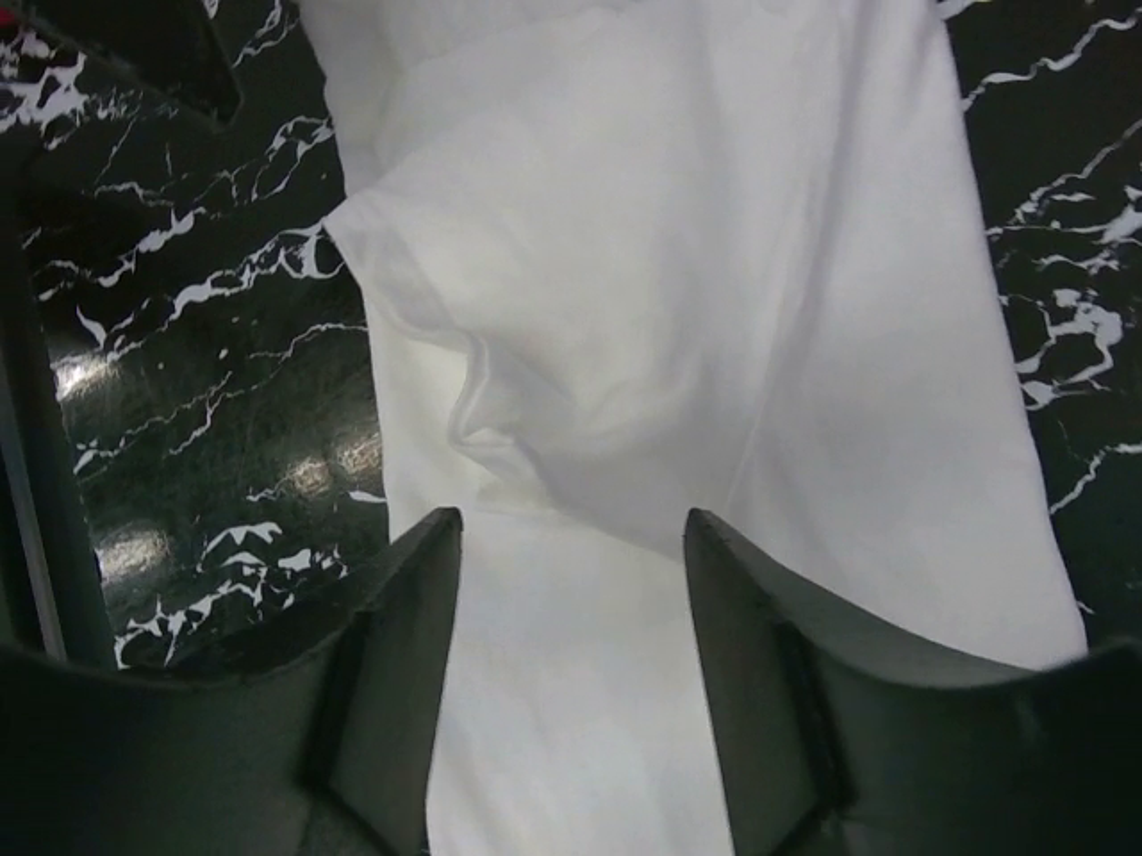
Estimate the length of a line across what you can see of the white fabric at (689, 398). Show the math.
Real size ≈ 21.9 cm
Edges: (386, 449), (1008, 345)
Size in pixels = √((1008 − 386)² + (449 − 345)²) = 631 px
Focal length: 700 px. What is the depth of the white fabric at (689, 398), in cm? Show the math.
Depth = focal length × real size ÷ size in pixels = 700 × 21.9 ÷ 631 = 24.3 cm
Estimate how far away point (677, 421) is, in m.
0.23
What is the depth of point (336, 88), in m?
0.28
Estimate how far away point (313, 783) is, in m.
0.07
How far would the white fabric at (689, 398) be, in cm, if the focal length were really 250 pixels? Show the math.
Depth = focal length × real size ÷ size in pixels = 250 × 21.9 ÷ 631 = 8.7 cm
